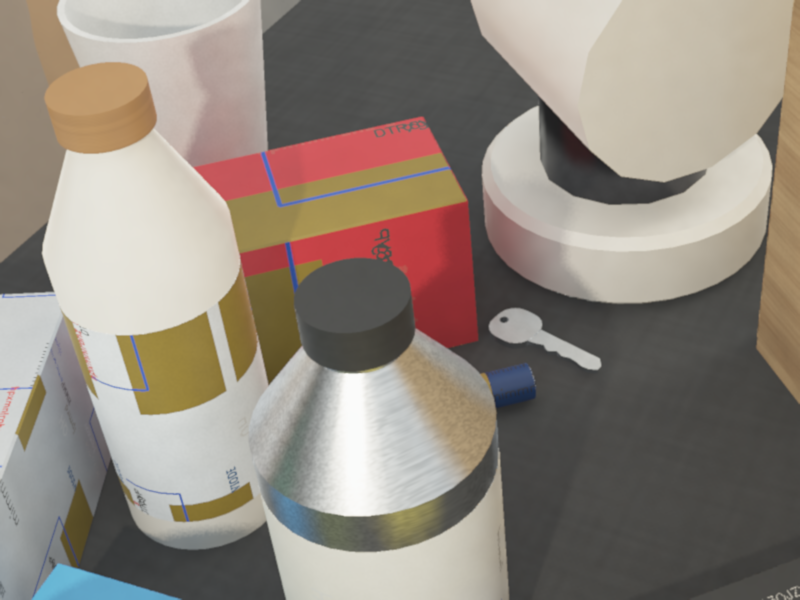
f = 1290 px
the bottle at pixel <155, 311> real width	5.8 cm
direct distance the key at pixel <532, 334>–the bottle at pixel <155, 311>	18.7 cm
the key at pixel <532, 334> z-depth	52.6 cm
